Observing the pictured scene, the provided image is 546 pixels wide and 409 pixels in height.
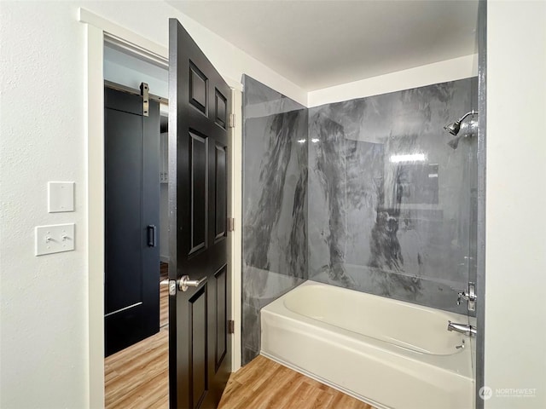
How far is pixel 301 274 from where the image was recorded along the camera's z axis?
2824mm

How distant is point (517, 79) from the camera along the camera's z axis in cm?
98

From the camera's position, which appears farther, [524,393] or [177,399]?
[177,399]

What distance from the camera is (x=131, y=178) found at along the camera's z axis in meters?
2.32

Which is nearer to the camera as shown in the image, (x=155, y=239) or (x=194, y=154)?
(x=194, y=154)

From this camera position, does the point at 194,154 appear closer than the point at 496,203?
No

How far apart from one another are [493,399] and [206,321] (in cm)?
130

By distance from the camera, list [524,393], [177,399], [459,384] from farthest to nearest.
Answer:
[459,384] → [177,399] → [524,393]

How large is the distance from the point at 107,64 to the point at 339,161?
85.8 inches

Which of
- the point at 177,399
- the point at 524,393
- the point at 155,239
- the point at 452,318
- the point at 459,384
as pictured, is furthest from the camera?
the point at 155,239

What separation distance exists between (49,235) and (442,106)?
267cm

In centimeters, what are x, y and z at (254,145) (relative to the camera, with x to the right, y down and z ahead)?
(-14, -47, 215)

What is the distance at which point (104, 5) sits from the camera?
1.25 metres

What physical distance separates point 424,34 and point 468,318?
1.96m

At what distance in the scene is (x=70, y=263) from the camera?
119 centimetres

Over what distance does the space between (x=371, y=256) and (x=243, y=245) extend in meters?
1.25

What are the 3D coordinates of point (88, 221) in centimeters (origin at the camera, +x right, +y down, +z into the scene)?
(-83, 7, 123)

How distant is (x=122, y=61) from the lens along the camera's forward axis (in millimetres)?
2209

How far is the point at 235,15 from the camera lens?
5.35 feet

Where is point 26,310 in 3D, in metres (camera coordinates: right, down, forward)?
(-0.97, 0.42, 1.07)

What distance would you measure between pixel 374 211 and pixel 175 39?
6.83ft

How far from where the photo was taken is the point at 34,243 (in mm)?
1088

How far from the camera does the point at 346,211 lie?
8.80 feet
